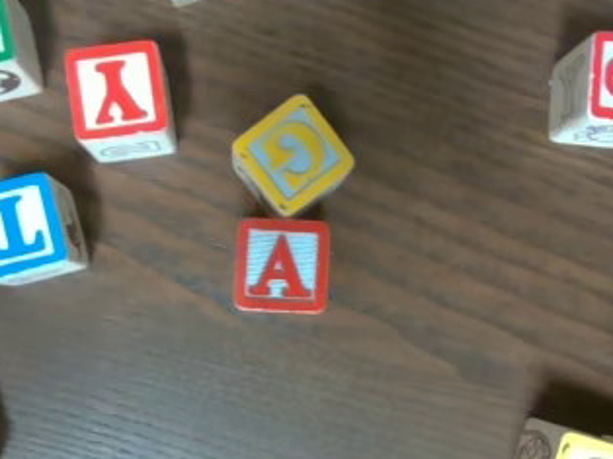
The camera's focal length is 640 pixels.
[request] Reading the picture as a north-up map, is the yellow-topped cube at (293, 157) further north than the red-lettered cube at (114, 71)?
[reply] No.
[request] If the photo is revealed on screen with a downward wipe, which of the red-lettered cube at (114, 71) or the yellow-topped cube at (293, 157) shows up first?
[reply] The red-lettered cube.
